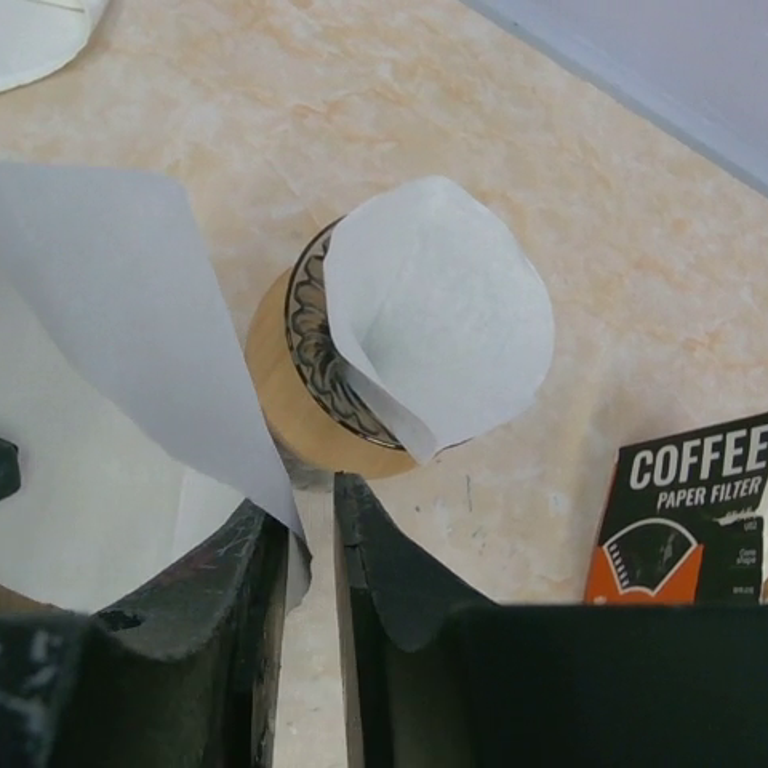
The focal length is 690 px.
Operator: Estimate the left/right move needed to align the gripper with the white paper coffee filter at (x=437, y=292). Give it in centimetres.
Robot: 5.3 to the right
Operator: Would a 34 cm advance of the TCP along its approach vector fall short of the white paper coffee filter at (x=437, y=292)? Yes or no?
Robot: no
